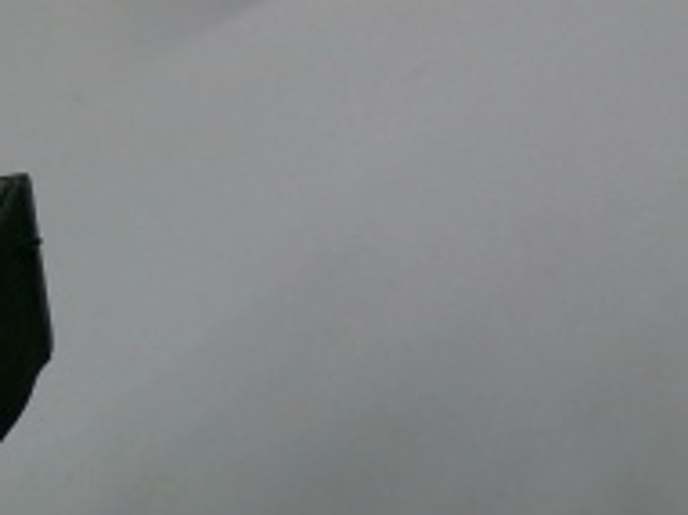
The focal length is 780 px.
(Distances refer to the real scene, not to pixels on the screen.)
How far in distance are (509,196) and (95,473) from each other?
121 millimetres

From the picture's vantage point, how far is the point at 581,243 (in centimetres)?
19.6

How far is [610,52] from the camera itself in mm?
233

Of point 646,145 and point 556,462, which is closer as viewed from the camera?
point 556,462

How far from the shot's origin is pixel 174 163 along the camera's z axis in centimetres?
23.0

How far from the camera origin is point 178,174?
0.23 m

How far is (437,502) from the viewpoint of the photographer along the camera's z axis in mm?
165

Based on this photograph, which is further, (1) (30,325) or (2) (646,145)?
(2) (646,145)

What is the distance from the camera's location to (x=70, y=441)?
18.4 cm

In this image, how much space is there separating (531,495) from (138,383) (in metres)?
0.09

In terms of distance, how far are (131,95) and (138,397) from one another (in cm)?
10.7

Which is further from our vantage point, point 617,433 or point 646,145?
point 646,145

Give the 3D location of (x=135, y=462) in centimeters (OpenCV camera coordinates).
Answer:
(-4.6, 4.5, 17.9)

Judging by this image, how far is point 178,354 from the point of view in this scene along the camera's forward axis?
7.60 inches

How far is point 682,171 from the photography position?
0.20 metres

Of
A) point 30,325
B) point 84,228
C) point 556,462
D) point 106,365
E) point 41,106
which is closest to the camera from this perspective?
point 30,325

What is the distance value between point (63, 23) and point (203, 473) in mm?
180

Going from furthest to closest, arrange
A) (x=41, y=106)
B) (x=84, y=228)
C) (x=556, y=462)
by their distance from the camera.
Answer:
1. (x=41, y=106)
2. (x=84, y=228)
3. (x=556, y=462)

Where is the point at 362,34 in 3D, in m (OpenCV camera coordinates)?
(0.006, -0.074, 0.253)

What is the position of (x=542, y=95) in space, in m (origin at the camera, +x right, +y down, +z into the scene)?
(0.059, -0.048, 0.226)

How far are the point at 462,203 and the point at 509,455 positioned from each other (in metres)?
0.07

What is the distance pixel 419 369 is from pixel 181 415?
0.06 m

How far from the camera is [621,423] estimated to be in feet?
0.55
